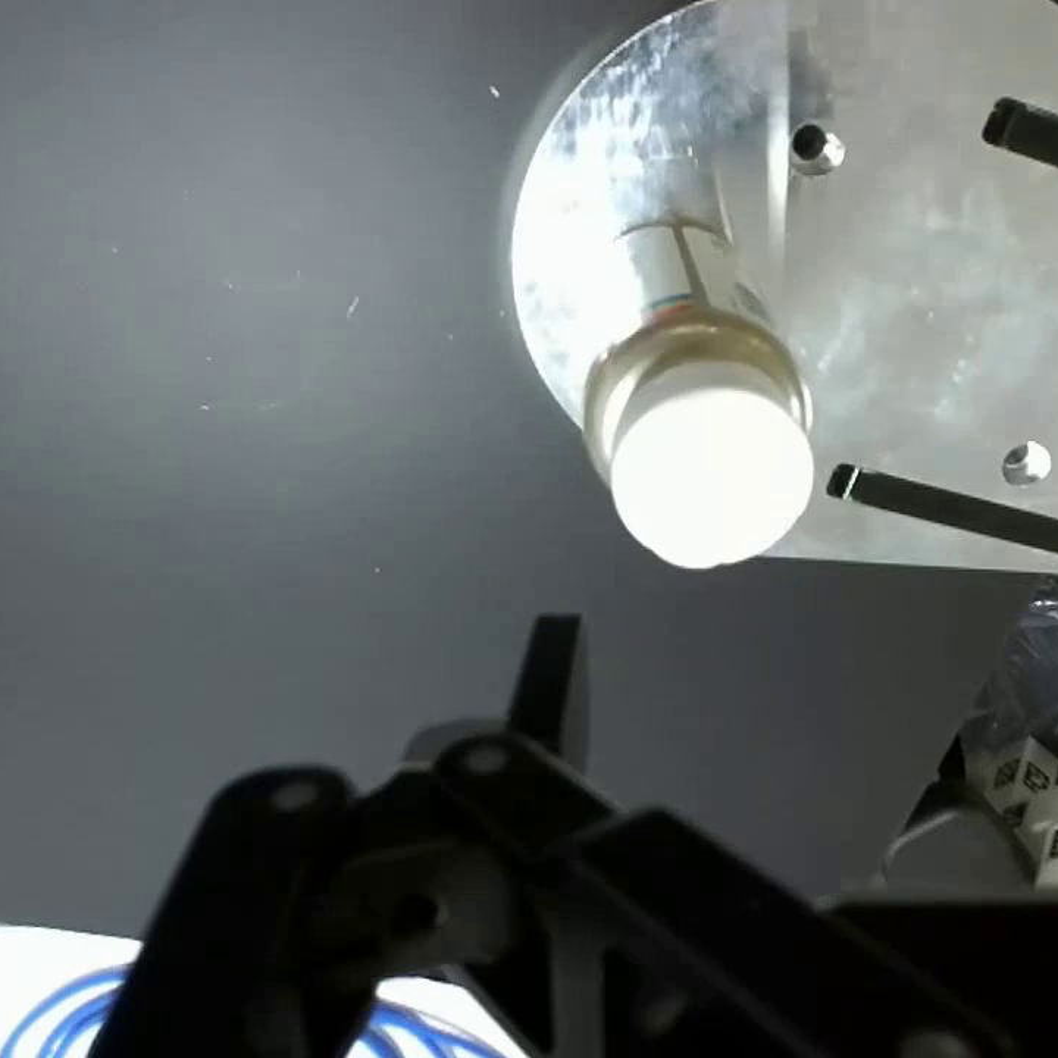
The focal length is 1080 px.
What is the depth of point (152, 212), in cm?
29.9
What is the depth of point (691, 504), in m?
0.20
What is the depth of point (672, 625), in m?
0.38
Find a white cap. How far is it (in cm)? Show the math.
Position in the image: (711, 453)
Endpoints: (689, 362), (730, 563)
Apparent size = sqrt((730 - 689)**2 + (563 - 362)**2) = 205 px
Real size ~ 3.9 cm
Distance from the camera = focal length * real size / apparent size = 1080 * 3.9 / 205 = 20.5 cm
